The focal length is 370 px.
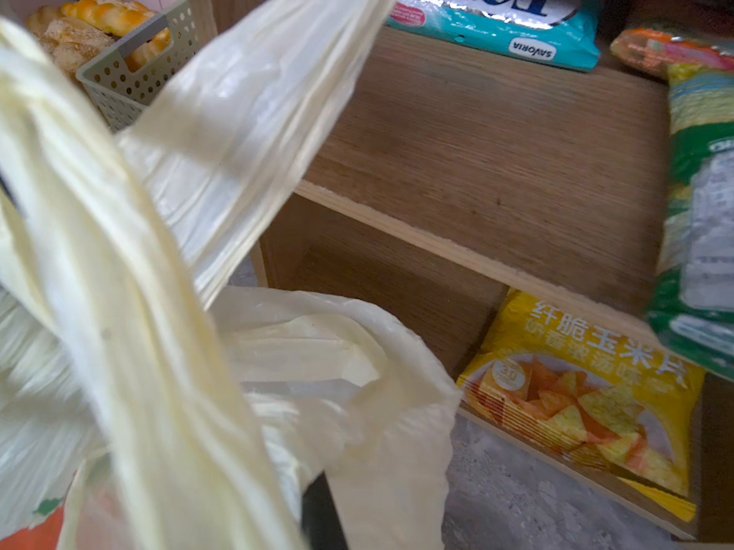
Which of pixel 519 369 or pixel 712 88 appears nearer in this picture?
pixel 712 88

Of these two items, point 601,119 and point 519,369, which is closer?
point 601,119

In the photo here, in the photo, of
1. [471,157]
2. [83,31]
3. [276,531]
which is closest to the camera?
[276,531]

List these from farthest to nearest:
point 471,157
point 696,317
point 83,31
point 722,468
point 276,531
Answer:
point 83,31, point 722,468, point 471,157, point 696,317, point 276,531

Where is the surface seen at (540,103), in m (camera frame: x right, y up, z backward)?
(0.088, 0.085, -0.216)

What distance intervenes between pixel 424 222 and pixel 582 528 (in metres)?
0.234

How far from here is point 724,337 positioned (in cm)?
12.7

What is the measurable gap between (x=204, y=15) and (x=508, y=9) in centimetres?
16.9

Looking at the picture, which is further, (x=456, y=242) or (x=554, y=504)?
(x=554, y=504)

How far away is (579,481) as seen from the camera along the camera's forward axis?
0.282 m

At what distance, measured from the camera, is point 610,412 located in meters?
0.271

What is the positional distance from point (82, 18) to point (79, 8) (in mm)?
24

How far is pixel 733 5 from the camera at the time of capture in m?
0.215

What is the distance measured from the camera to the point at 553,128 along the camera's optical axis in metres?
0.206

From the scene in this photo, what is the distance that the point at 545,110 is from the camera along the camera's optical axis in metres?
0.212

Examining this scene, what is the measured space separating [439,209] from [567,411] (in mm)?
173

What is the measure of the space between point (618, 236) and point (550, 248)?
2.9 cm

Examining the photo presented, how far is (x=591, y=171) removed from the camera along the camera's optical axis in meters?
0.192

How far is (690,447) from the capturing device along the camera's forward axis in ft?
0.941

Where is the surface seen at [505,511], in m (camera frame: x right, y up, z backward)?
(0.087, -0.147, -0.274)

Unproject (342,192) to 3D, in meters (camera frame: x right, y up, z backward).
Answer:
(-0.013, 0.036, -0.172)

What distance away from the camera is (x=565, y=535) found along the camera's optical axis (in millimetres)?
273

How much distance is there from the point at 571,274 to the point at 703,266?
3.4 cm
